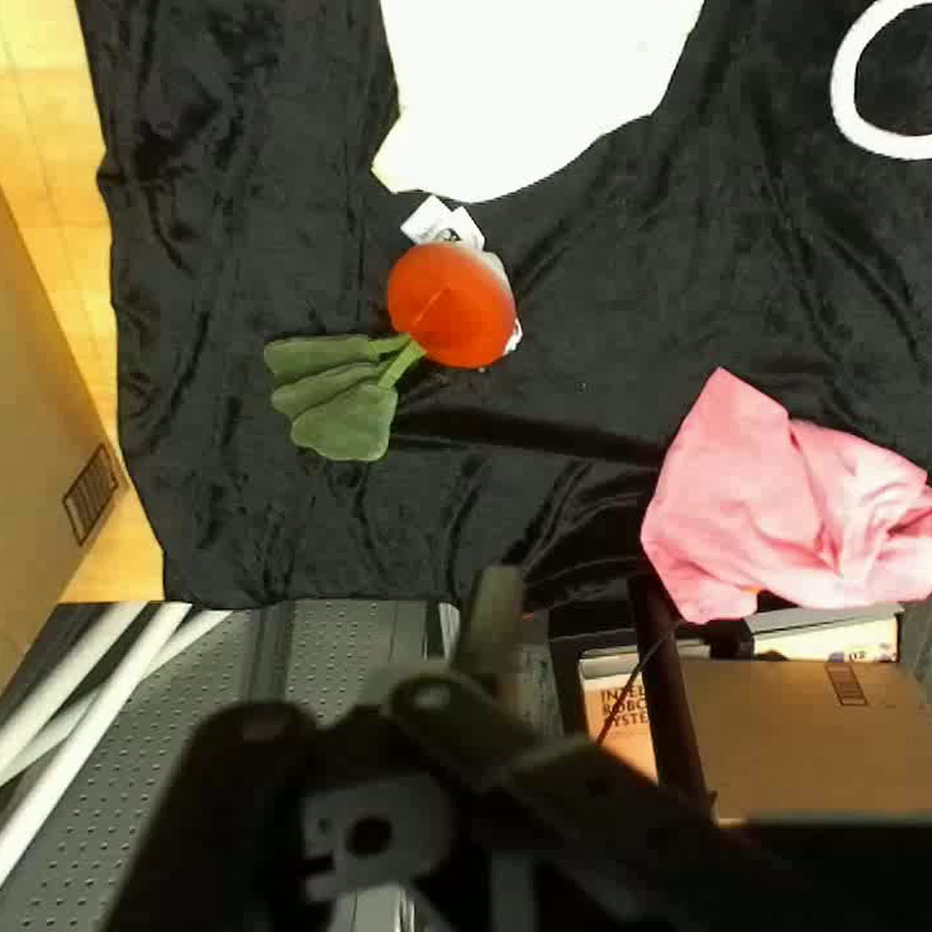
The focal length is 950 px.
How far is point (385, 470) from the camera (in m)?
0.716
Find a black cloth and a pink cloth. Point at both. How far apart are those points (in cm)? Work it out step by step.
Black cloth: at (759, 250), depth ≈ 64.7 cm
Pink cloth: at (794, 513), depth ≈ 71.5 cm
Gap in the image plane ≈ 18.6 cm
Depth gap = 71.5 − 64.7 = 6.8 cm
Total distance = √(gap in the image plane² + depth gap²) = √(18.6² + 6.8²) = 19.8 cm
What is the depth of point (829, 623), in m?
1.321
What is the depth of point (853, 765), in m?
1.151
